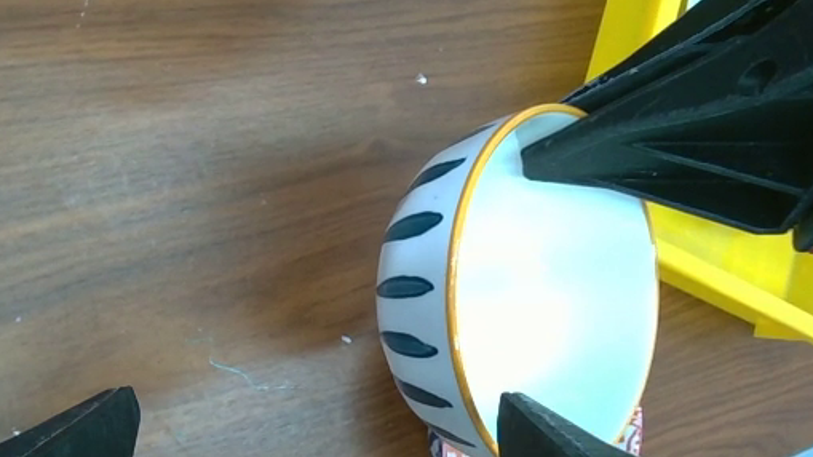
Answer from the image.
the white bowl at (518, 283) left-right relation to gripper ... right
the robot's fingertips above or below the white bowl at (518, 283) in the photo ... below
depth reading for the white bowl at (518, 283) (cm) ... 22.0
